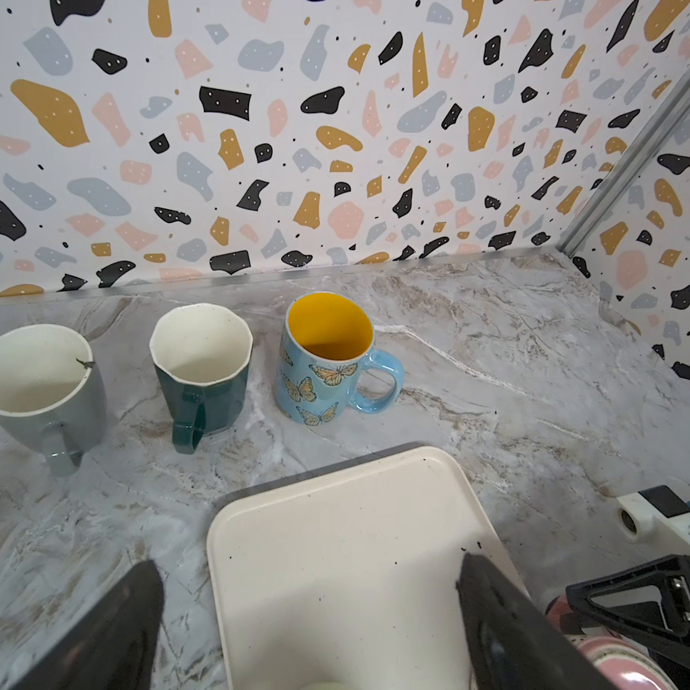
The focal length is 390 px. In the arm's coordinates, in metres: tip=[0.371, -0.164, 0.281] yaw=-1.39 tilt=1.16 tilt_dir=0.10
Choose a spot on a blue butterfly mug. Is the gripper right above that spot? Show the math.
Blue butterfly mug: pixel (326, 316)
Spot straight below the gripper: (249, 666)
Error right in the image ~ 0.048 m
Error up in the image ~ 0.264 m
Image right, in the arm's axes = (cos(yaw), sin(yaw)) = (cos(-1.39), sin(-1.39)) = (0.180, -0.984)
Image up, in the arm's axes = (-sin(yaw), cos(yaw)) = (0.984, 0.180)
Move = error right * image right + error up * image up = 0.048 * (0.180, -0.984) + 0.264 * (0.984, 0.180) = (0.268, 0.000) m
New position = tip + move = (0.371, -0.164) + (0.268, 0.000) = (0.639, -0.164) m
Length of the move = sqrt(0.268**2 + 0.000**2) = 0.268 m
Lined up (within 0.02 m)? 0.268 >= 0.02, so no
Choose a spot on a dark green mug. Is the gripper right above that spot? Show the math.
Dark green mug: pixel (203, 340)
Spot straight below the gripper: (249, 666)
Error right in the image ~ -0.070 m
Error up in the image ~ 0.232 m
Image right, in the arm's axes = (cos(yaw), sin(yaw)) = (cos(-1.39), sin(-1.39)) = (0.180, -0.984)
Image up, in the arm's axes = (-sin(yaw), cos(yaw)) = (0.984, 0.180)
Move = error right * image right + error up * image up = -0.070 * (0.180, -0.984) + 0.232 * (0.984, 0.180) = (0.216, 0.111) m
New position = tip + move = (0.371, -0.164) + (0.216, 0.111) = (0.587, -0.053) m
Length of the move = sqrt(0.216**2 + 0.111**2) = 0.243 m
Lined up (within 0.02 m)? 0.243 >= 0.02, so no
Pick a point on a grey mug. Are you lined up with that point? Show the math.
Grey mug: pixel (38, 385)
Spot straight below the gripper: (249, 666)
Error right in the image ~ -0.200 m
Error up in the image ~ 0.179 m
Image right, in the arm's axes = (cos(yaw), sin(yaw)) = (cos(-1.39), sin(-1.39)) = (0.180, -0.984)
Image up, in the arm's axes = (-sin(yaw), cos(yaw)) = (0.984, 0.180)
Move = error right * image right + error up * image up = -0.200 * (0.180, -0.984) + 0.179 * (0.984, 0.180) = (0.140, 0.229) m
New position = tip + move = (0.371, -0.164) + (0.140, 0.229) = (0.511, 0.065) m
Length of the move = sqrt(0.140**2 + 0.229**2) = 0.268 m
Lined up (within 0.02 m)? 0.268 >= 0.02, so no
